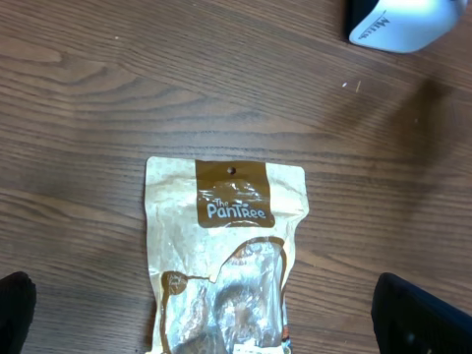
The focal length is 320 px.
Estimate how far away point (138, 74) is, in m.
0.288
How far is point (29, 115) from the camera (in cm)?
26.6
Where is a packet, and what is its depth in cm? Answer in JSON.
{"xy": [228, 206], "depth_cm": 29.1}
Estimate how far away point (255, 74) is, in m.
0.314
